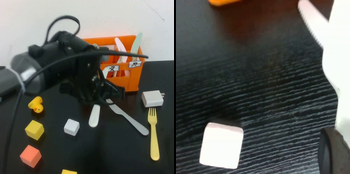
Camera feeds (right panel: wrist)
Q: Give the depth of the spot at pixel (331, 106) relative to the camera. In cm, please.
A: about 25.0 centimetres
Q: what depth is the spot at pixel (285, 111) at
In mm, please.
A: about 243 millimetres
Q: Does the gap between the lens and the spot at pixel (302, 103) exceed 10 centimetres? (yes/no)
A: yes
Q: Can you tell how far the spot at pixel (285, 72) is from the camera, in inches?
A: about 9.7 inches
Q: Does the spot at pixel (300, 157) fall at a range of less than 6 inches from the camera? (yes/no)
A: no
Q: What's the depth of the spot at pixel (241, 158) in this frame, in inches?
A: about 9.3 inches
